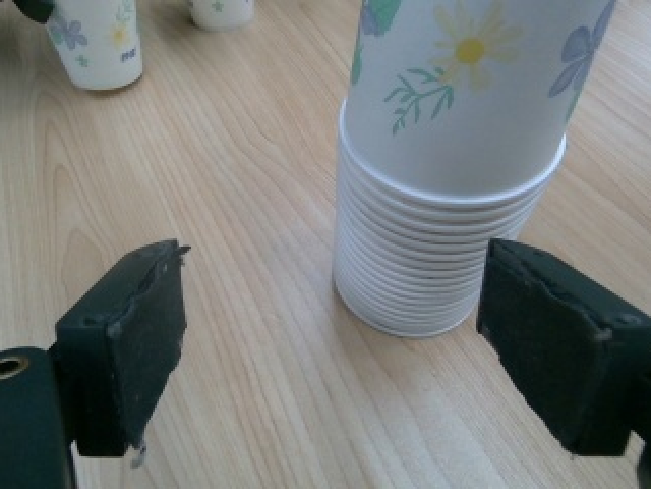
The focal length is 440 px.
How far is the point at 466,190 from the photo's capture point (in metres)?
0.128

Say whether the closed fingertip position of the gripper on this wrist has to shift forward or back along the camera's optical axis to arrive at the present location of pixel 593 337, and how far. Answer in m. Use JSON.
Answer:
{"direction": "back", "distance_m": 0.044}

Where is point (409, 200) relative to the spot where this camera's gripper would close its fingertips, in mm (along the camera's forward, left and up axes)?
(21, -24, 19)

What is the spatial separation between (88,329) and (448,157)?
96 mm

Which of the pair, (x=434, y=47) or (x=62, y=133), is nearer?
(x=434, y=47)

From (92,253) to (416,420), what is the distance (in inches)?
7.24

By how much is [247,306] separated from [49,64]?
0.278 metres

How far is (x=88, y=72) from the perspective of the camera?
29.5 centimetres

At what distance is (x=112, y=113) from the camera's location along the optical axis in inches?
11.82

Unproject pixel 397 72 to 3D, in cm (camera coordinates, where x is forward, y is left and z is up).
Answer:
(10.9, -1.8, 4.2)

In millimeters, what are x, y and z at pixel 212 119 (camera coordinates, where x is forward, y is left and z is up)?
(295, 77, 85)

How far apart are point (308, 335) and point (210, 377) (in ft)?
0.158

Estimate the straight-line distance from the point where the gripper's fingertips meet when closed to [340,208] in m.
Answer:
0.063

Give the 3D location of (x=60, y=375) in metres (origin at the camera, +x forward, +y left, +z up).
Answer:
(0.063, 0.040, -0.020)

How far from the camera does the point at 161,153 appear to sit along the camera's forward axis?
0.909ft

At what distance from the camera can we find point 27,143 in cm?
28.4

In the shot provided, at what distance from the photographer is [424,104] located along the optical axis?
4.40 inches

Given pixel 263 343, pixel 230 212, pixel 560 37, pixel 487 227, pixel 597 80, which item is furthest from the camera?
pixel 597 80

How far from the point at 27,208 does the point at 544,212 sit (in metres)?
0.296

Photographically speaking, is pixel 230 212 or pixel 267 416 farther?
pixel 230 212

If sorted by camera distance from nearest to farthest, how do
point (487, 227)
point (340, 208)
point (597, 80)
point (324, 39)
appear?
point (487, 227)
point (340, 208)
point (597, 80)
point (324, 39)

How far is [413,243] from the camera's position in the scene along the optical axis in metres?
0.149

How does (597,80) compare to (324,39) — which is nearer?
(597,80)

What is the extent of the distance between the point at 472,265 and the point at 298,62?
23.6 cm

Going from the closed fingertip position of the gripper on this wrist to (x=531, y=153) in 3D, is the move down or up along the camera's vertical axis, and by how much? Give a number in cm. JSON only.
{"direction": "up", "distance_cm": 3.1}

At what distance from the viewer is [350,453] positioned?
0.178 metres

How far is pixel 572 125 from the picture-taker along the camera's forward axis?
0.948 feet
